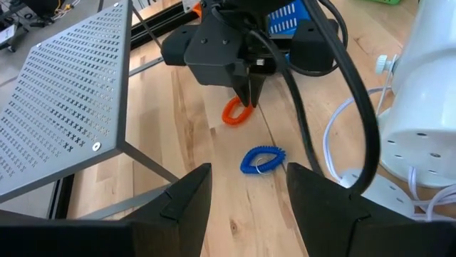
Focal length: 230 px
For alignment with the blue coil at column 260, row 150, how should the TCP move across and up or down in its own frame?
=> right 3.0 cm, down 7.6 cm
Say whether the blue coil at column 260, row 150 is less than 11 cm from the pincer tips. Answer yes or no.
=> no
